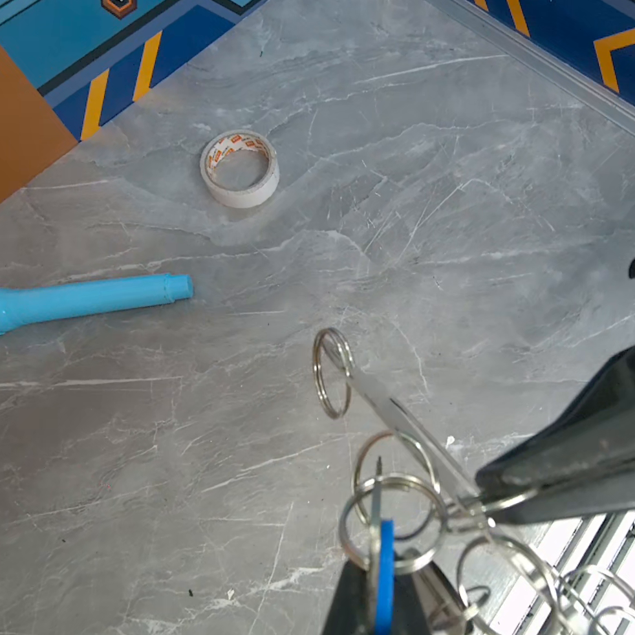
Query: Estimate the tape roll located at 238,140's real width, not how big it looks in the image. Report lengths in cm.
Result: Close to 9.3 cm.
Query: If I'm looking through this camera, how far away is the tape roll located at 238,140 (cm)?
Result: Looks like 55.5 cm.
